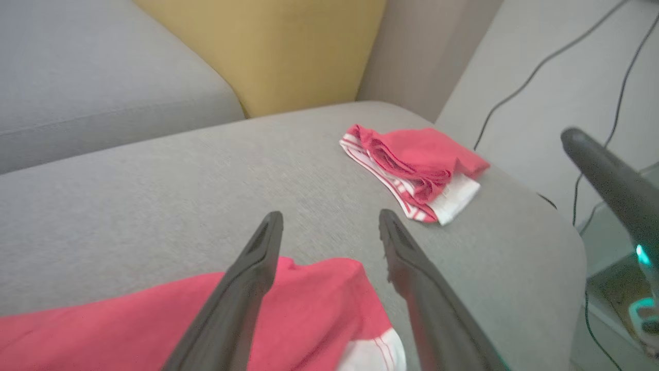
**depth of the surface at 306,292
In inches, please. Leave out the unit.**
6.7

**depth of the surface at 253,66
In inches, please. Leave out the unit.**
20.3

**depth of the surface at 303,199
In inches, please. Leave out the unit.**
10.6

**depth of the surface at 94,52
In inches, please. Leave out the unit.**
17.0

